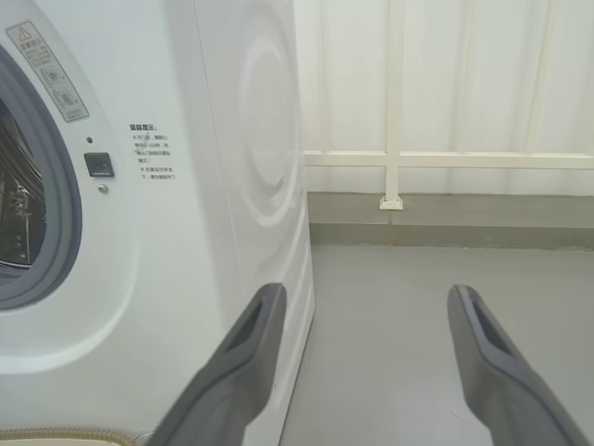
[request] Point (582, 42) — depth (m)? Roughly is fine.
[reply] 1.05 meters
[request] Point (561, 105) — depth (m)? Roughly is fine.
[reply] 1.11 meters
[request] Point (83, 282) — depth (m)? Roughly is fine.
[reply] 0.46 meters
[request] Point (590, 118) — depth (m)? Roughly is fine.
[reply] 1.11 meters
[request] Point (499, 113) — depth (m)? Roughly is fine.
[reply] 1.17 meters
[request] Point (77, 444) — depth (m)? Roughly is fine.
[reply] 0.52 meters
